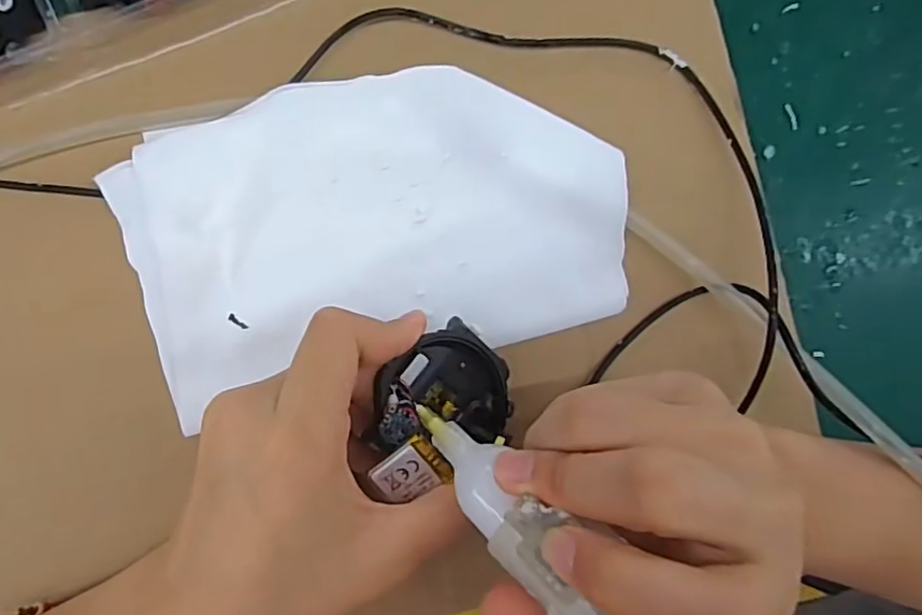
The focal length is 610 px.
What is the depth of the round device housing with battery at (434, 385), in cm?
21.3
